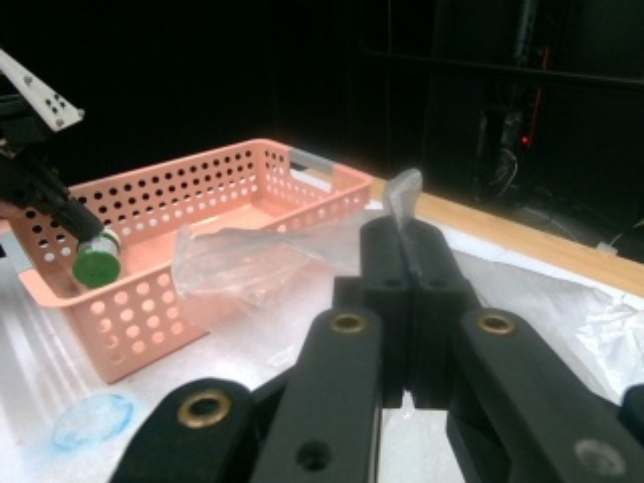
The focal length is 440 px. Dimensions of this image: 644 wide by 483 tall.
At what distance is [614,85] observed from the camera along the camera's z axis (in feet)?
2.745

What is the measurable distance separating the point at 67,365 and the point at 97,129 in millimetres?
887

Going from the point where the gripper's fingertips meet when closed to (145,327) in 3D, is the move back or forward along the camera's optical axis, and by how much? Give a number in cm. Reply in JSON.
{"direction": "forward", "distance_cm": 21.4}

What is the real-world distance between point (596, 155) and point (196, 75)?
1.449 meters

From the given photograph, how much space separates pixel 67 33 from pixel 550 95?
1665mm

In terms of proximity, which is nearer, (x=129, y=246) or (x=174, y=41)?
(x=129, y=246)

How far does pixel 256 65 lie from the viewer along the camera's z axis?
53.15 inches

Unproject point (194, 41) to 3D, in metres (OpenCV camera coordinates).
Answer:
(-0.335, -0.531, 1.189)

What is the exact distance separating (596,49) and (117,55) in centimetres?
163.4

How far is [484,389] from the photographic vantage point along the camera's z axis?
62mm

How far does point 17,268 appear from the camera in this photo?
32.3cm

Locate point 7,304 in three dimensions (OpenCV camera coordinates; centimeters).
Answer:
(-28.8, 5.9, 42.7)

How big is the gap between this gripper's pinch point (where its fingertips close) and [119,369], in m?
0.282

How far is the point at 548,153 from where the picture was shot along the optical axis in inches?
70.26

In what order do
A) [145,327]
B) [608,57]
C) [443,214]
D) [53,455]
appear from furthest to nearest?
[608,57] > [443,214] > [145,327] > [53,455]

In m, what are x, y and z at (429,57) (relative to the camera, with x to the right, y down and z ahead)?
(0.320, -0.544, 1.266)

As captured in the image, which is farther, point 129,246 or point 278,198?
point 278,198

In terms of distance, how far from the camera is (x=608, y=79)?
2.775ft

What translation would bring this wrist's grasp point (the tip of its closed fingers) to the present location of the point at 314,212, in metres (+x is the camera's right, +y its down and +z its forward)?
(-0.024, -0.034, 0.280)

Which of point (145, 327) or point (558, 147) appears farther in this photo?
point (558, 147)

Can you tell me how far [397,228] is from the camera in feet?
0.371

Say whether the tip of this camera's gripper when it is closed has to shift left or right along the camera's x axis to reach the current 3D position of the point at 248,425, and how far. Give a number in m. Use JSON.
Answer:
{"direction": "left", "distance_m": 0.028}

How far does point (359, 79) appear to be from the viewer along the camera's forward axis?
1411 millimetres

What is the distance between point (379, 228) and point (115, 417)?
0.271m

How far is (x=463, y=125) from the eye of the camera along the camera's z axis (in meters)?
1.494

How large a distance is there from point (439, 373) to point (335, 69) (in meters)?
1.449

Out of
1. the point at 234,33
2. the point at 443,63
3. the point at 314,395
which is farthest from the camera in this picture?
the point at 234,33
